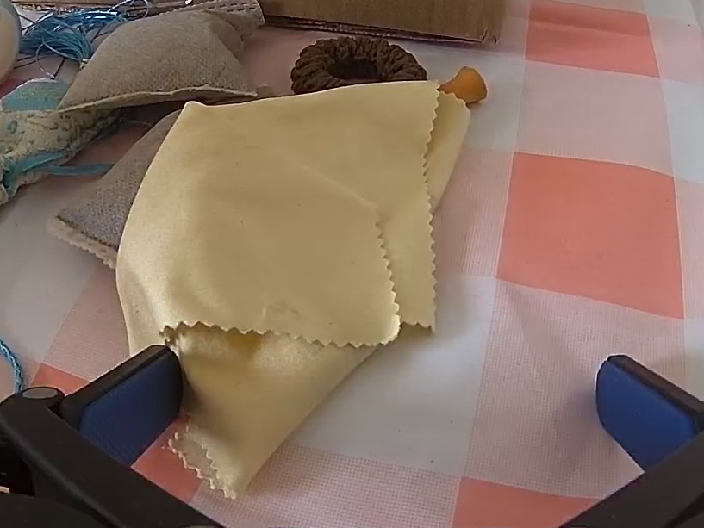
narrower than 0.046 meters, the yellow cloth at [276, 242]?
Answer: no
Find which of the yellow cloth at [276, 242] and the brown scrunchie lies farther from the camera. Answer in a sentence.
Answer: The brown scrunchie is more distant.
